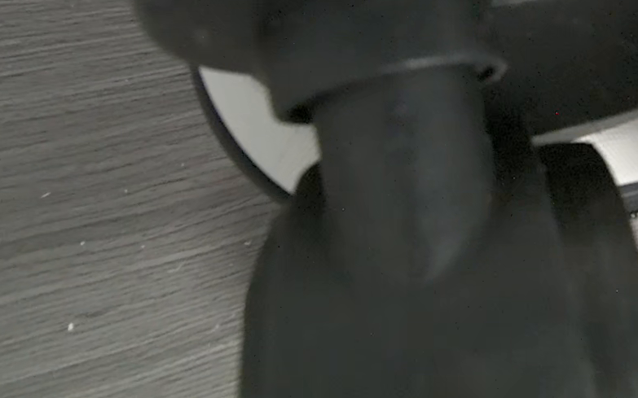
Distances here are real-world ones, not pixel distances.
How far apart, point to point, are point x=76, y=303 and point x=4, y=2? No need to be exact. Say it as you would aloud. One hundred fourteen millimetres
How far does the camera sit from point x=165, y=320? No need to be exact. Say it as you would aloud. Two hundred forty-four millimetres
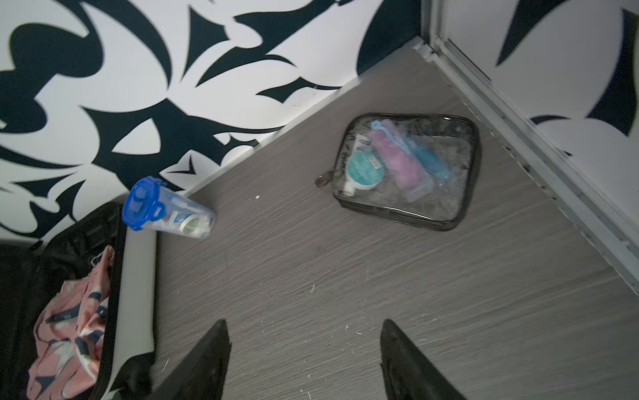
How far apart, point to point, are point x=521, y=73 and point x=262, y=380? No need to be exact. Say it as you would aloud. Five hundred seventy-nine millimetres
How far does the camera sit from point x=120, y=143? No need to be exact. Say it as you would aloud. Four hundred forty-one millimetres
